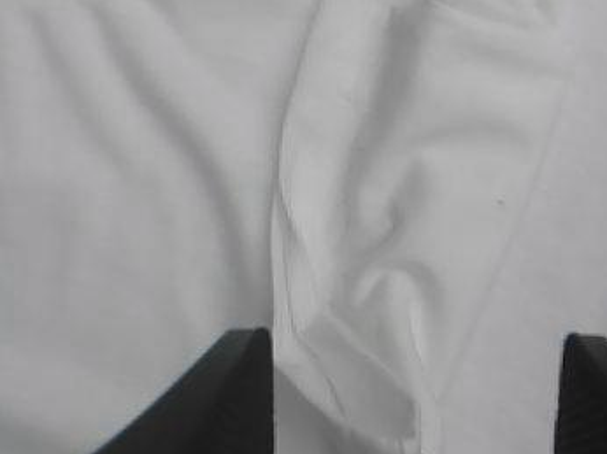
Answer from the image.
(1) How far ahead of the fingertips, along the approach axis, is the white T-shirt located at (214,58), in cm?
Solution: 17.5 centimetres
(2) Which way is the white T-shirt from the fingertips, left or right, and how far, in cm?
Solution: left 6.4 centimetres
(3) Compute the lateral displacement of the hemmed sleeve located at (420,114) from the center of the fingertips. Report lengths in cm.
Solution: right 0.3 centimetres
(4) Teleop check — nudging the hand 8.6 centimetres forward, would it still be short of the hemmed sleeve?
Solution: yes
